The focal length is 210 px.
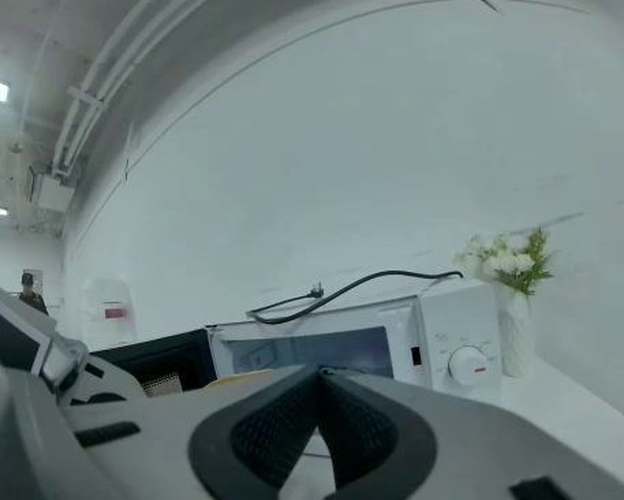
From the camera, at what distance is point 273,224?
2.367 feet

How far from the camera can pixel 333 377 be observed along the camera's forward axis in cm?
9.0

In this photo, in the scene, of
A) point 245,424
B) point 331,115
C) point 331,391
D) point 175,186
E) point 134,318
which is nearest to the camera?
point 245,424

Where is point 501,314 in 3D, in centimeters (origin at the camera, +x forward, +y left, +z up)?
(35.0, -42.8, -14.1)

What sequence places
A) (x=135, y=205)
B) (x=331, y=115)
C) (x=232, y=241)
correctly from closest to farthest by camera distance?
(x=331, y=115)
(x=232, y=241)
(x=135, y=205)

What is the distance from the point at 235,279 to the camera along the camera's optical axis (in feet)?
2.52

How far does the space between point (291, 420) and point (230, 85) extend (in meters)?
1.46

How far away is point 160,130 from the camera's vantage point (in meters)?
1.30

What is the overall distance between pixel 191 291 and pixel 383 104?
3.602ft

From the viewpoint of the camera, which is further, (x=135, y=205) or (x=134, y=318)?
(x=135, y=205)

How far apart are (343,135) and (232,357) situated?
718mm

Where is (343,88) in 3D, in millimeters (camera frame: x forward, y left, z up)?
(684, -116, 626)

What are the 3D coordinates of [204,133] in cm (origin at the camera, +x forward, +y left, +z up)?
(101.0, 60.2, 65.8)

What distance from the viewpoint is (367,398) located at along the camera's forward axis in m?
0.07

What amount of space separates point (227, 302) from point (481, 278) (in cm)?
84.4

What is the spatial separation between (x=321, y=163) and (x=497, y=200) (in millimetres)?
548

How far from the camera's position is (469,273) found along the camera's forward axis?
44.8 cm

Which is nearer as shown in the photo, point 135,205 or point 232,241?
point 232,241

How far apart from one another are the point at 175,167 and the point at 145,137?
87.9 cm

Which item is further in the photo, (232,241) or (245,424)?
(232,241)

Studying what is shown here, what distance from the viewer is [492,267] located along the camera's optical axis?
1.161 feet

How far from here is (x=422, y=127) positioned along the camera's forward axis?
1.808ft

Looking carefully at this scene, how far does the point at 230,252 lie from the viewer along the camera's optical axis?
79.7 centimetres
